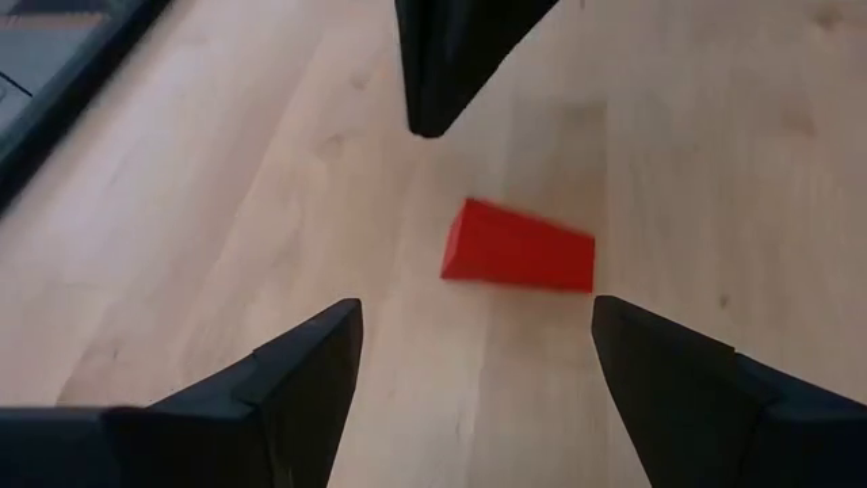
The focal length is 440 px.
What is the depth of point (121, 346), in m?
0.206
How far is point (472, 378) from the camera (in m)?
0.172
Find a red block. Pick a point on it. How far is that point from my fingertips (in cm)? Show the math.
Where the fingertips would meet: pixel (477, 325), depth ≈ 11.0 cm
Red block: pixel (507, 248), depth ≈ 18.0 cm
Ahead = object depth − fingertip depth = 18.0 − 11.0 = 7.0 cm
Right of the fingertips ≈ 1.9 cm
Down from the fingertips ≈ -1.9 cm
Straight-line distance = √(ahead² + right² + down²) = √(7.0² + 1.9² + (-1.9)²) = 7.5 cm
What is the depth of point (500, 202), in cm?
21.2
